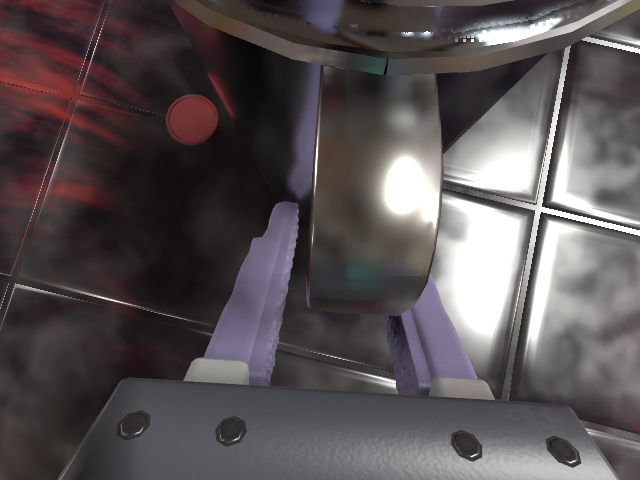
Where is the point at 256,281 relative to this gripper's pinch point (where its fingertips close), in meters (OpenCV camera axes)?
(-0.026, 0.022, -0.063)

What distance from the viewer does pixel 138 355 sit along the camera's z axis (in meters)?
0.22

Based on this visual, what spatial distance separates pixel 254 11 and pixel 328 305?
0.04 meters

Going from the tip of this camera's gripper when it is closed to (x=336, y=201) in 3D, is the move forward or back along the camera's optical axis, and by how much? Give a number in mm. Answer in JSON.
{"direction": "back", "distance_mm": 124}

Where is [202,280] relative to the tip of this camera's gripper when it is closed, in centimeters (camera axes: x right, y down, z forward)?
(-8.4, 3.6, 5.8)

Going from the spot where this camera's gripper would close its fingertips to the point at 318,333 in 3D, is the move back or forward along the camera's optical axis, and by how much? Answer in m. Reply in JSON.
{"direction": "forward", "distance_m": 0.055}

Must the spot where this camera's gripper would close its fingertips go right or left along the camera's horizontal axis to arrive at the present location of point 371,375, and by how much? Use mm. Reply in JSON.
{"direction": "right", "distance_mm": 27}

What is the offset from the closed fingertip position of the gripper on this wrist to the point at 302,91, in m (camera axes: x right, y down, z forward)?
(-0.010, -0.017, -0.106)

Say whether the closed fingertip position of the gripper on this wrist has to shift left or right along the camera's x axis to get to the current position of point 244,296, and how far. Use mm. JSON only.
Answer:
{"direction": "left", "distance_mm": 28}

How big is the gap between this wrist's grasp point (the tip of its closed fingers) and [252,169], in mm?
93

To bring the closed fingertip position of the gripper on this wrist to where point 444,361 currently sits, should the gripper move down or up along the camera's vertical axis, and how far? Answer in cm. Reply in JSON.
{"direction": "down", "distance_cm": 3.8}

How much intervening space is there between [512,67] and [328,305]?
0.05 meters

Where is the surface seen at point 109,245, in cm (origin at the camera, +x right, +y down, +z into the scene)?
(-13.9, 0.4, 22.8)

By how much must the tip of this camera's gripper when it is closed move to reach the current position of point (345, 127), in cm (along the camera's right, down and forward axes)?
(-0.3, -0.5, -12.2)

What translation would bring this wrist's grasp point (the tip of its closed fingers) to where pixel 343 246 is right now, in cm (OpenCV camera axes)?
(-0.4, 1.0, -12.2)

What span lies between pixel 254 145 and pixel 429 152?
83mm

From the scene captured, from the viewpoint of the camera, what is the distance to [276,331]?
0.10 meters

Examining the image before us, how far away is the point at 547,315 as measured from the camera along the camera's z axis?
8.86 inches

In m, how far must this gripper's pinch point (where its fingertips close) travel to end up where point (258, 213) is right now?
0.08

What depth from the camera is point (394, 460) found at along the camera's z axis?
0.168 feet
